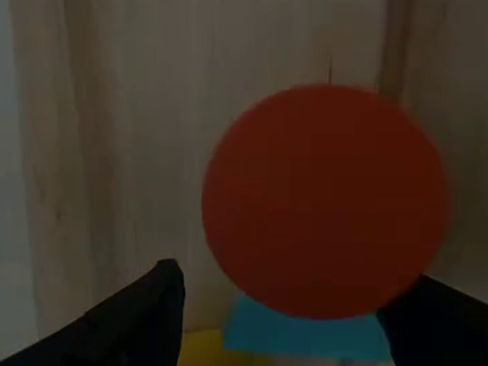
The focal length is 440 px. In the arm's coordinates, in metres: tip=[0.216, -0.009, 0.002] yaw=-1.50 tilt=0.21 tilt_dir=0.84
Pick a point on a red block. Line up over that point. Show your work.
Red block: pixel (325, 203)
Where the gripper would land: (289, 286)
Gap right in the image ≈ 0.006 m
Gap up in the image ≈ 0.031 m
Image right, in the arm's axes = (cos(yaw), sin(yaw)) = (cos(-1.50), sin(-1.50)) = (0.071, -0.997)
Image up, in the arm's axes = (-sin(yaw), cos(yaw)) = (0.997, 0.071)
Move = gap right × image right + gap up × image up = 0.006 × (0.071, -0.997) + 0.031 × (0.997, 0.071) = (0.031, -0.004) m
New position = tip + move = (0.216, -0.009) + (0.031, -0.004) = (0.247, -0.013) m
Distance to move = √(0.031² + (-0.004)²) = 0.031 m
Lined up before the move (within 0.02 m)? 0.031 ≥ 0.02, so no
